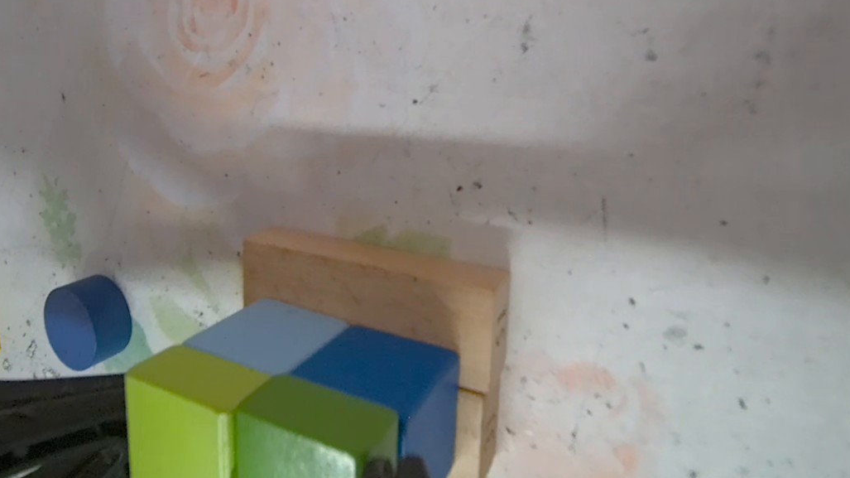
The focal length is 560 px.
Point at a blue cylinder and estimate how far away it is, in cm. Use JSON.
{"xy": [86, 316], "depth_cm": 19.8}
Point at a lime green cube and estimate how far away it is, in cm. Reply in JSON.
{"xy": [190, 388], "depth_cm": 11.4}
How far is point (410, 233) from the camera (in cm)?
15.2
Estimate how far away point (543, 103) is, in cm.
13.1
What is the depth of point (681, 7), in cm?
11.6
